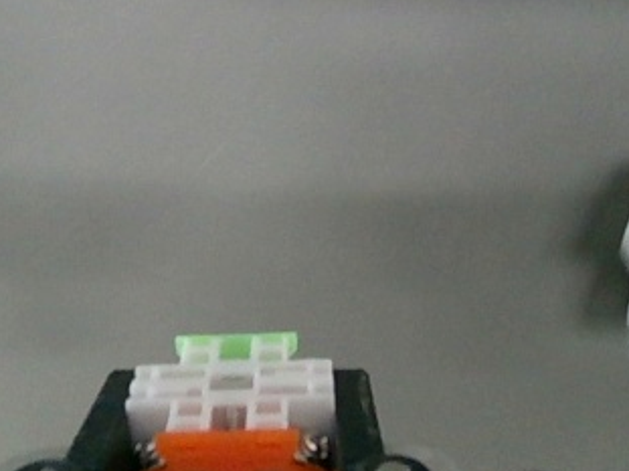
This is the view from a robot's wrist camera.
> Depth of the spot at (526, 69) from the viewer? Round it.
About 9 inches.
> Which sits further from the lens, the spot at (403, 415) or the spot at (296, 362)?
The spot at (403, 415).
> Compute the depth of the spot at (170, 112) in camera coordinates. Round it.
About 9 inches.
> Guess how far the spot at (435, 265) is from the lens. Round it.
About 10 inches.
